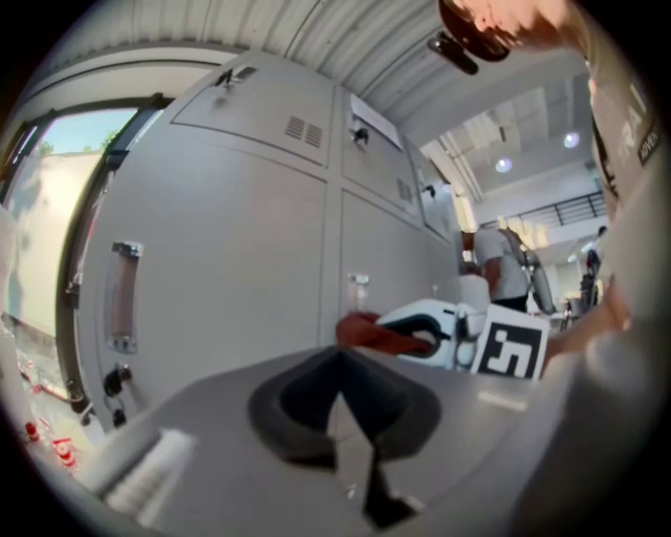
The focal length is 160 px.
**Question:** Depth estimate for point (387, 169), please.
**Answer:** 358 millimeters

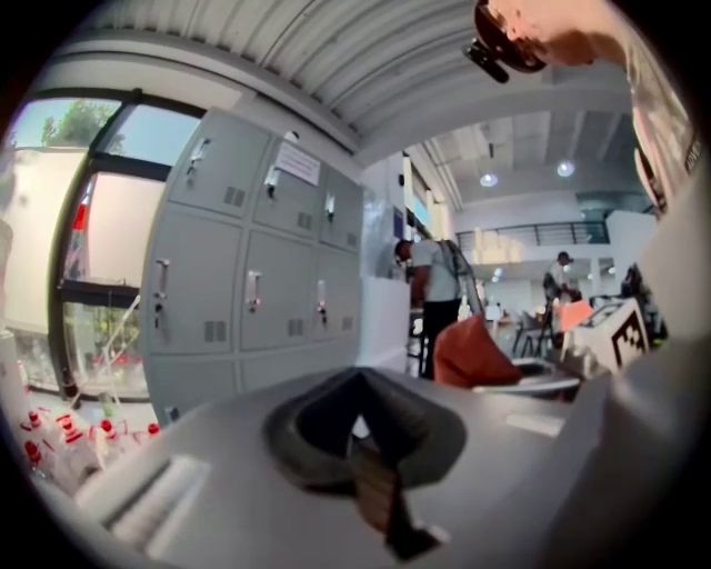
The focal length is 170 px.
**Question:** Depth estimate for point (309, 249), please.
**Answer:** 694 millimeters

